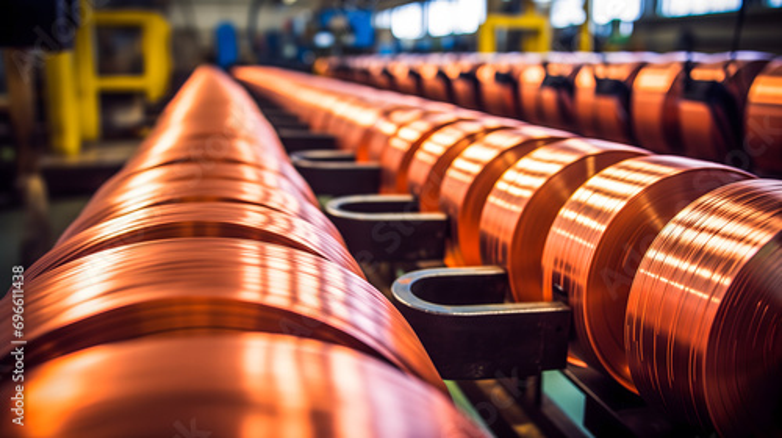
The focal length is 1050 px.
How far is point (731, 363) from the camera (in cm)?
165.8
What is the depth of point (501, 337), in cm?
193.1
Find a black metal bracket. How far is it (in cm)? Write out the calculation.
Position in the image: (482, 324)
Endpoints: (391, 290), (566, 354)
Span in pixels = √((566 − 391)² + (354 − 290)²) = 186 px
Physical span ≈ 34.4 cm
Distance from the camera = focal length × physical span / span in pixels = 1050 × 34.4 / 186 = 194.2 cm
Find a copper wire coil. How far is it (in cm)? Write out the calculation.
Position in the image: (200, 227)
Endpoints: (25, 271), (338, 236)
Span in pixels = √((338 − 25)² + (271 − 236)²) = 315 px
Physical span ≈ 48.8 cm
Distance from the camera = focal length × physical span / span in pixels = 1050 × 48.8 / 315 = 162.7 cm
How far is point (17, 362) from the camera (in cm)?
129.7
